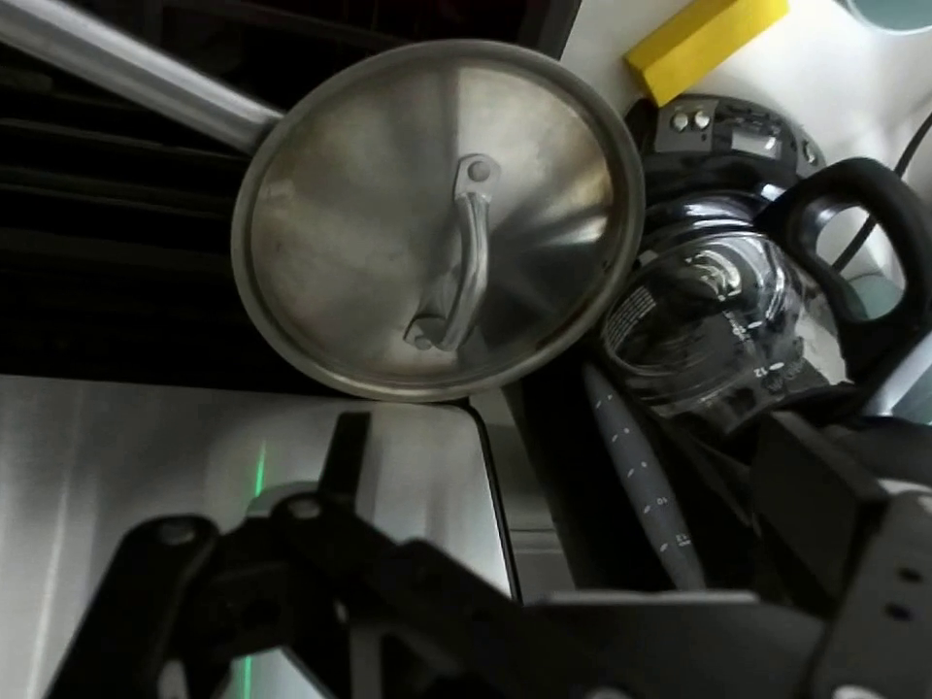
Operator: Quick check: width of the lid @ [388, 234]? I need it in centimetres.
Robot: Approx. 18.8cm.
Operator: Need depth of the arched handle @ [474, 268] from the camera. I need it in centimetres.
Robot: Approx. 29.7cm.
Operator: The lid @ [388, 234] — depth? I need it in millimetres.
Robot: Approx. 316mm.
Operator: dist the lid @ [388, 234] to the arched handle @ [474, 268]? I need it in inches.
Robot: Approx. 1.8in.
